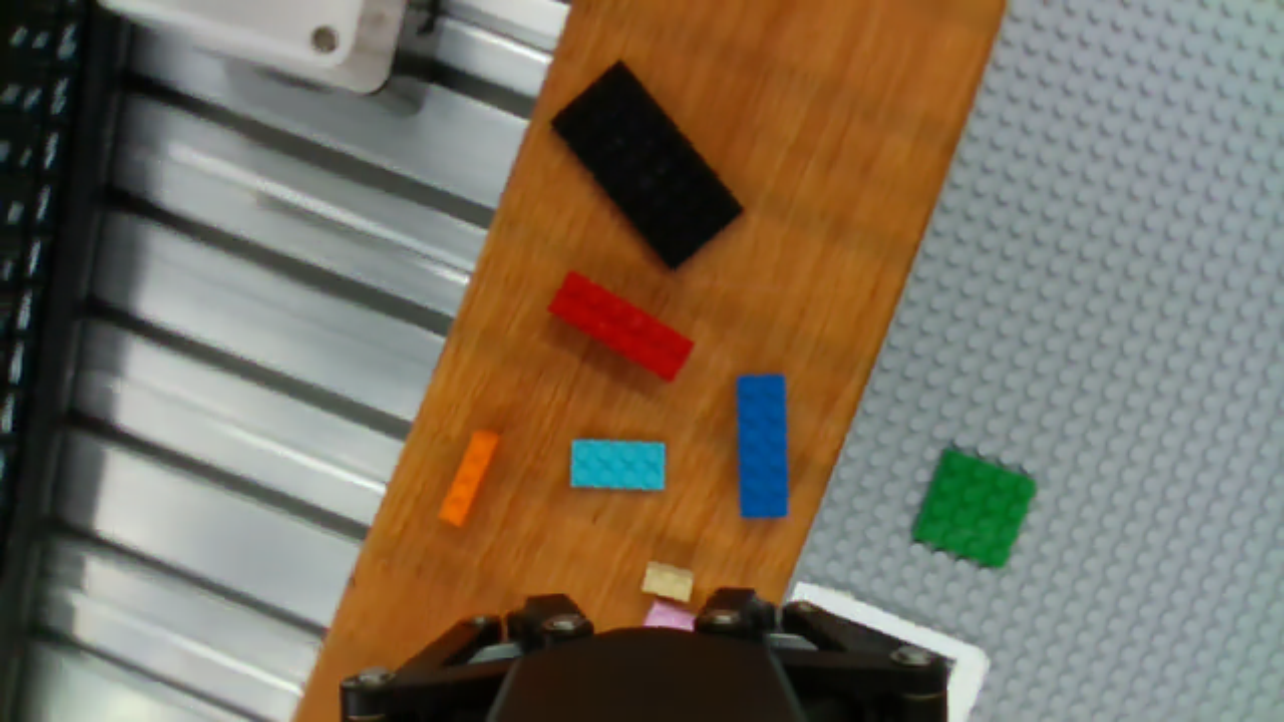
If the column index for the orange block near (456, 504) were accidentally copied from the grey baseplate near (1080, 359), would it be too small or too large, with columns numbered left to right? Too large.
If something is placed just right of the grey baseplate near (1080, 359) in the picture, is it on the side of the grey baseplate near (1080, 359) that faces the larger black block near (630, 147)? No.
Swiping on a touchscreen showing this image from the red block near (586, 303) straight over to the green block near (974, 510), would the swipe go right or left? Right.
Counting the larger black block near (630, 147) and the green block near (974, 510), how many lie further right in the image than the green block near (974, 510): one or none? None.
